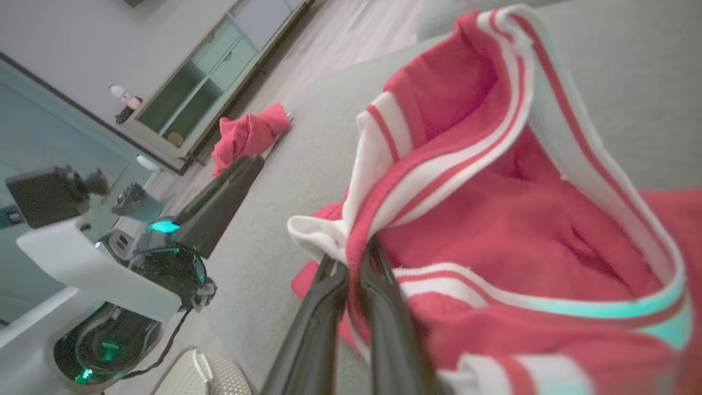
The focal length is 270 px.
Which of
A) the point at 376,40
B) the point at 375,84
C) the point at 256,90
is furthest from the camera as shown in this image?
the point at 256,90

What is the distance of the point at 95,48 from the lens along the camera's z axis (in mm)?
1659

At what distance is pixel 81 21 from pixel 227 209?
2.469 metres

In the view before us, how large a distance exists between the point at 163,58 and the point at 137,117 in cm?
52.9

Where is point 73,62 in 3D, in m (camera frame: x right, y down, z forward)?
(-1.757, -0.996, 1.602)

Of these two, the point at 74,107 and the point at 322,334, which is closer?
the point at 322,334

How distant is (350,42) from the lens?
157.9 centimetres

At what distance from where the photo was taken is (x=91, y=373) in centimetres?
16.9

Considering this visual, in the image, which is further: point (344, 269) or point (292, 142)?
point (292, 142)

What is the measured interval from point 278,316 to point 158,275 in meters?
0.125

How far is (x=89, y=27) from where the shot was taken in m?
1.616

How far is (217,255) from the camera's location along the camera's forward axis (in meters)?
0.408

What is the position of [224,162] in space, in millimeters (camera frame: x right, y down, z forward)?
(-204, -91, 431)

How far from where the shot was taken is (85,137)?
210.0 cm

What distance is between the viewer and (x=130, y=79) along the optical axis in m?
1.818

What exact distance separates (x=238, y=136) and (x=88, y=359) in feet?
1.098

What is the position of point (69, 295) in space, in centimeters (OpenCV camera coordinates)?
(-17.4, 4.7, 15.9)

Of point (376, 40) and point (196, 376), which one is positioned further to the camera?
point (376, 40)

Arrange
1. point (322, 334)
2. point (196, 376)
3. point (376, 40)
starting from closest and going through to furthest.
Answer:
1. point (322, 334)
2. point (196, 376)
3. point (376, 40)

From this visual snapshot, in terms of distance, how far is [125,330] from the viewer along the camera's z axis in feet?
0.576

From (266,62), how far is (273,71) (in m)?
0.432

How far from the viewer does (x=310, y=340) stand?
6.3 cm

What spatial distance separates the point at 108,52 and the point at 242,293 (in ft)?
7.720
